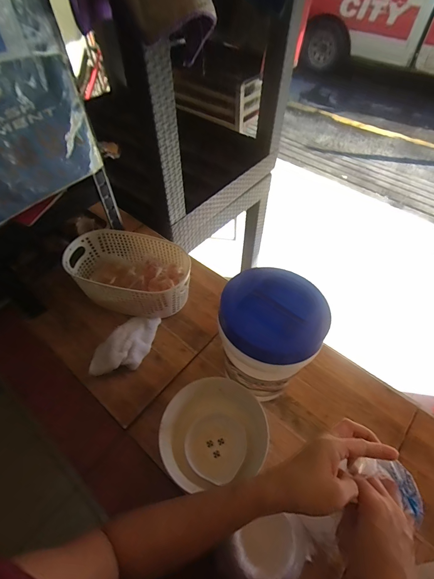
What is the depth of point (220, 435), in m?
0.487
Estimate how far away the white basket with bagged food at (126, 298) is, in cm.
71.2
